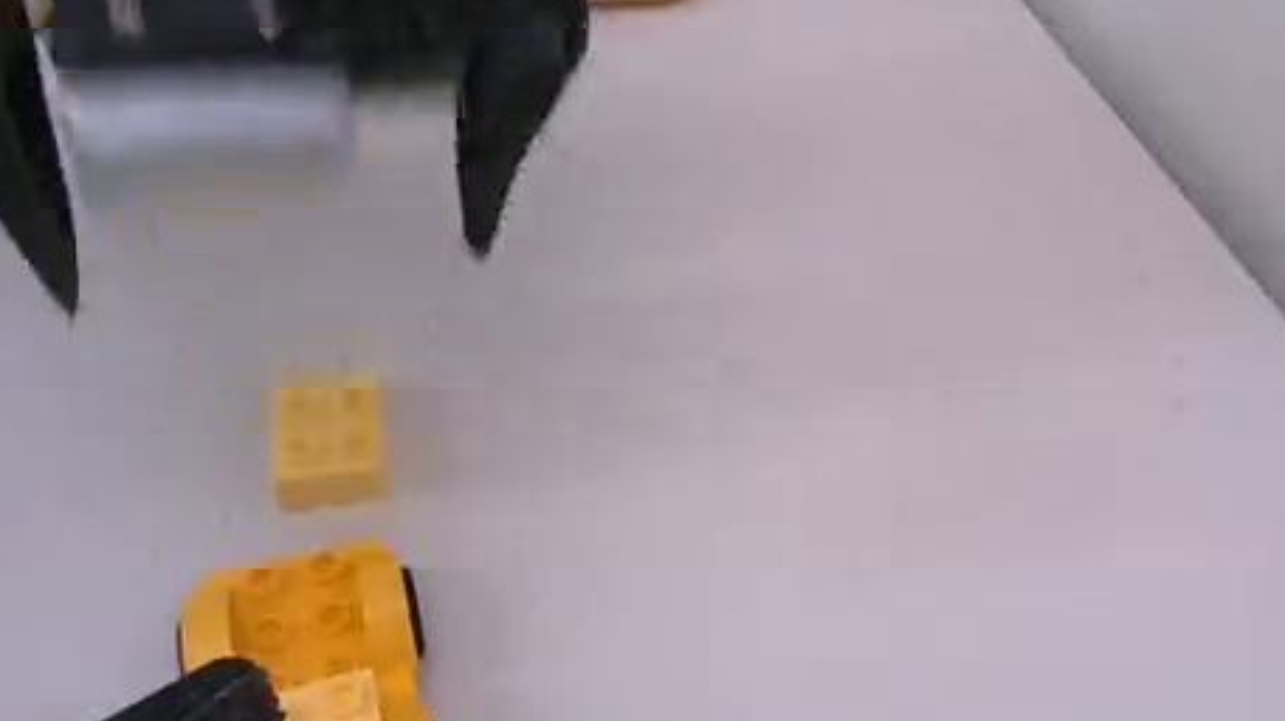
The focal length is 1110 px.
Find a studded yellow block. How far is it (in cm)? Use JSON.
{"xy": [328, 423], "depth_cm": 34.6}
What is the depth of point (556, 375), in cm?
39.8
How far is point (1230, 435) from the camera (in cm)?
45.5
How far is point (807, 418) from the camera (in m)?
0.41
